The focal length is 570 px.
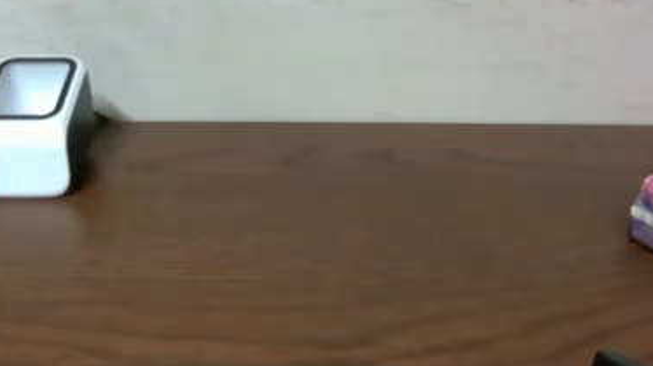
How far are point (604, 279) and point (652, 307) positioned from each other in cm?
3.3

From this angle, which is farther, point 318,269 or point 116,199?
point 116,199

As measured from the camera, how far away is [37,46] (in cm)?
54.1

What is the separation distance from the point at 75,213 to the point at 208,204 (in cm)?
10.5

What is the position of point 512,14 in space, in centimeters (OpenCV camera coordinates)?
(17.8, -16.2, 56.7)

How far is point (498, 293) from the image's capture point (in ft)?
1.237

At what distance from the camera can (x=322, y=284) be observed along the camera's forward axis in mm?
377

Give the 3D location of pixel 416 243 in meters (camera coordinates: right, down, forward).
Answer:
(0.066, 0.045, 0.426)

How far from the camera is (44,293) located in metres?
0.353

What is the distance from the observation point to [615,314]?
36.6 cm

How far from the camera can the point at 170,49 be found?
21.82 inches

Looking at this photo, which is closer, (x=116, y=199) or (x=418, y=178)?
(x=116, y=199)

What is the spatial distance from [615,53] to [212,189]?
42.6 centimetres

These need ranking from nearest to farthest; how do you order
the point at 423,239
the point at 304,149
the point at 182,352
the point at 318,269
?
the point at 182,352, the point at 318,269, the point at 423,239, the point at 304,149

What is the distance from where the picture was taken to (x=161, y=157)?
0.529 m

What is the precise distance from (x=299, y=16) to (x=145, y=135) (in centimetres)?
19.4

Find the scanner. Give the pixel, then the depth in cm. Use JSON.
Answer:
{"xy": [25, 126], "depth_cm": 41.9}

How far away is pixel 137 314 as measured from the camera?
1.119 ft
